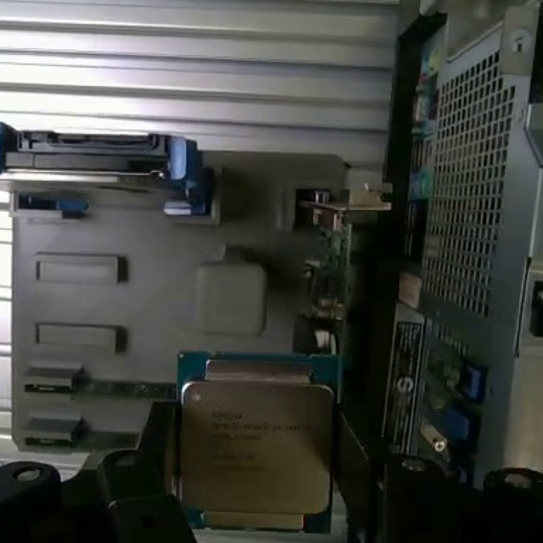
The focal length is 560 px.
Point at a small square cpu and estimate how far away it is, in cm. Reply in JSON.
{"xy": [258, 412], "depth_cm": 13.9}
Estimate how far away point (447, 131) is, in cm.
28.2
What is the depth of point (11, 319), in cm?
37.5
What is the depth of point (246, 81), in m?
0.359
